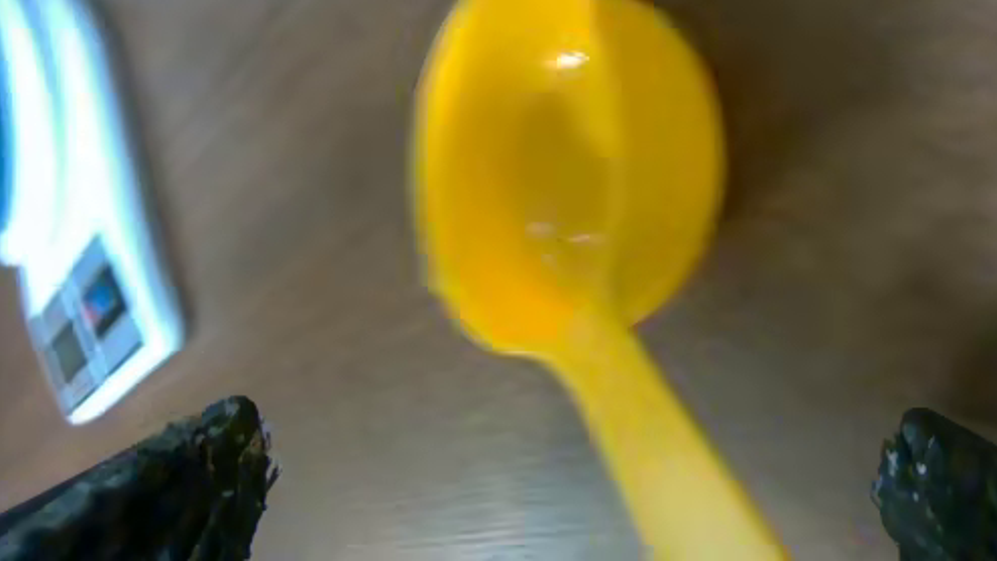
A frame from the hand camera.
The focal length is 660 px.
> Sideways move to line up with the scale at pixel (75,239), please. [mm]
The arm's lateral step to align the jaws with the scale at pixel (75,239) is 239 millimeters left.
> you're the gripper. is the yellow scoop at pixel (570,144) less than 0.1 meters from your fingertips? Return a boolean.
true
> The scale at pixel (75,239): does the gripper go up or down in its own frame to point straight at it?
For pointing at the scale at pixel (75,239), the required vertical shift in gripper coordinates is down.
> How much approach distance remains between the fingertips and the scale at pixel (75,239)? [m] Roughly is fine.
Measured along the approach axis, the fingertips are short of the scale at pixel (75,239) by 0.19 meters.
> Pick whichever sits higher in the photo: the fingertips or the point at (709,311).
The point at (709,311) is higher in the photo.
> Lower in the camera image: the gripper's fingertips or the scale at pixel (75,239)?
The gripper's fingertips are lower in the camera image.
